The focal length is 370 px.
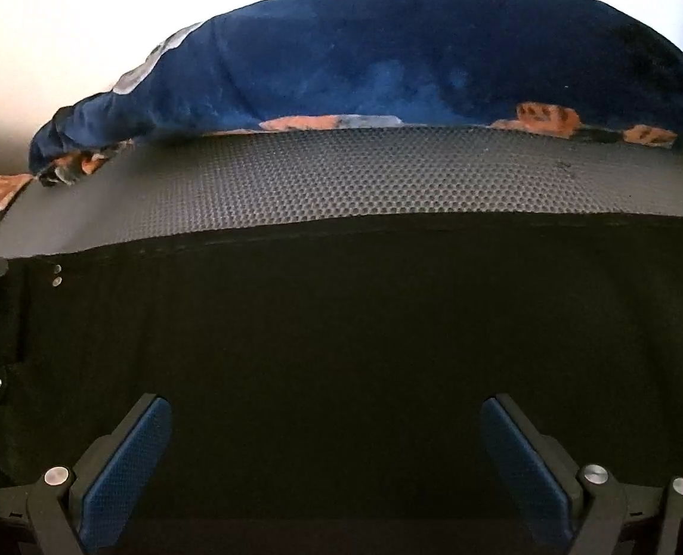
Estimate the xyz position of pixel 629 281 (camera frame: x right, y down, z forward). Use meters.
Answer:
(0.163, 0.001, 0.162)

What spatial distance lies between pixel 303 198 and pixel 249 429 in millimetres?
152

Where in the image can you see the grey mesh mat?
(328, 183)

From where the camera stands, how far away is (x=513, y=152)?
0.234m

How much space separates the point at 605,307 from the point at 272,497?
18.7cm

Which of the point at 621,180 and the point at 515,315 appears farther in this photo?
the point at 621,180

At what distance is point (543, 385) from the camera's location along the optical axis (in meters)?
0.145

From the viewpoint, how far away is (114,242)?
26.3 centimetres

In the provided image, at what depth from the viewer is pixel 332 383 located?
16.5 cm

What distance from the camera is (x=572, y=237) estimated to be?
0.186 m

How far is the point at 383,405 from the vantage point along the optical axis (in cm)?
15.5

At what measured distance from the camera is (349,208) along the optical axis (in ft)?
0.757

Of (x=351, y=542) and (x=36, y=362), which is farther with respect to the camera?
(x=36, y=362)

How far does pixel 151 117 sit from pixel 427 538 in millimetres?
361

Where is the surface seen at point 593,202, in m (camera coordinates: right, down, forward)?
(0.166, -0.050, 0.197)

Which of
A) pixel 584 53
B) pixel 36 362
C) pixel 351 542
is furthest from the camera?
pixel 36 362

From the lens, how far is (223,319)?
19.7 cm

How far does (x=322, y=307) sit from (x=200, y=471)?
0.103m
